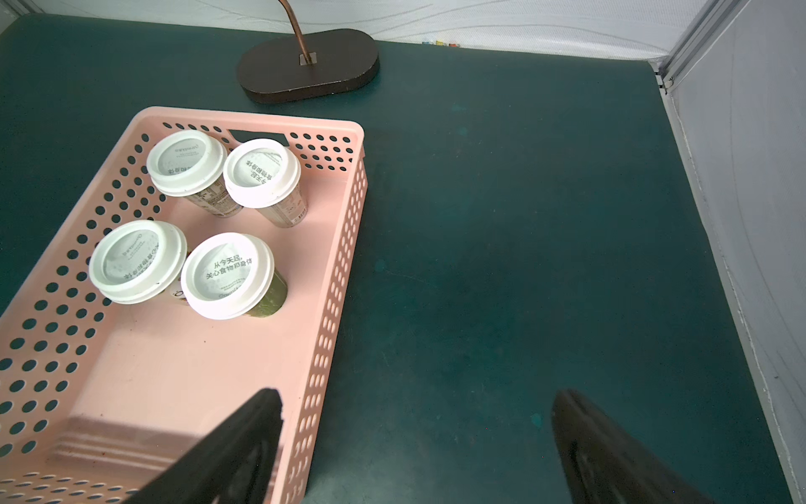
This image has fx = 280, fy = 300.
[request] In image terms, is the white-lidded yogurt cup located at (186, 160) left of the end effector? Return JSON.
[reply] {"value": true}
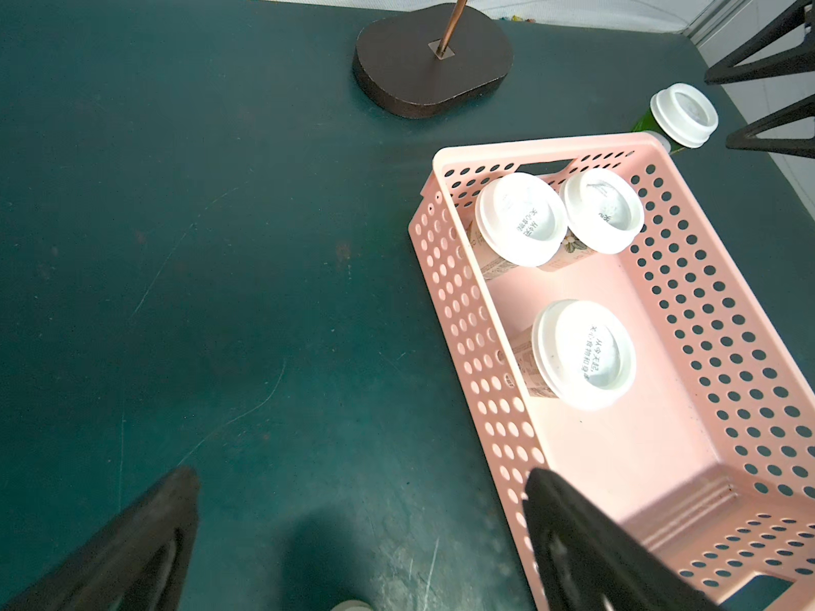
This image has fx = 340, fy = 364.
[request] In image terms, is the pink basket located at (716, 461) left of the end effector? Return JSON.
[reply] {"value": false}
